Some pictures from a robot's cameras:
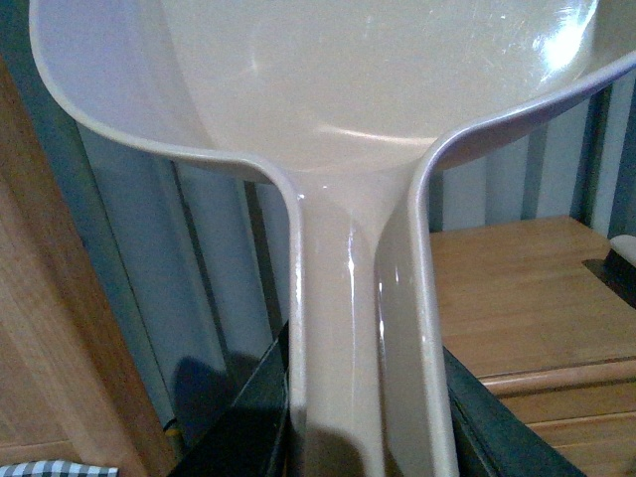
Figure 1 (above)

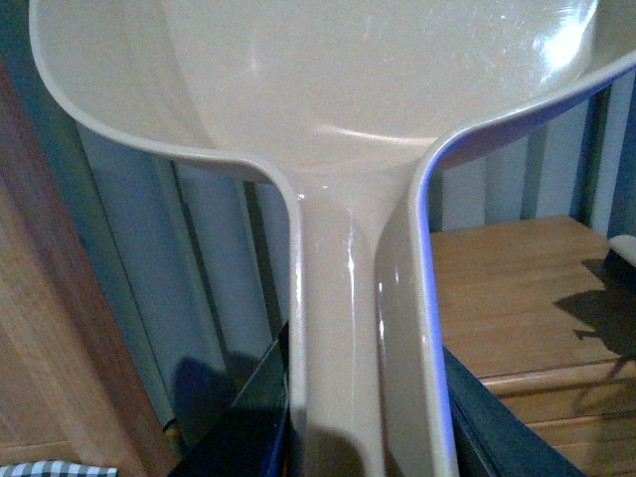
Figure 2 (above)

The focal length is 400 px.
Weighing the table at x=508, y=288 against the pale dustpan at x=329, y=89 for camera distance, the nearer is the pale dustpan.
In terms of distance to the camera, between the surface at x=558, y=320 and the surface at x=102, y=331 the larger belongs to the surface at x=558, y=320.
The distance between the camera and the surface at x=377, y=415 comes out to 8.2 centimetres.
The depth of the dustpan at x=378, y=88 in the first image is 16.4 centimetres.
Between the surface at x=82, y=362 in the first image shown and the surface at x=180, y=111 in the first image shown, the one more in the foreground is the surface at x=180, y=111 in the first image shown.
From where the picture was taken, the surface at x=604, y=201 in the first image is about 74.9 centimetres away.
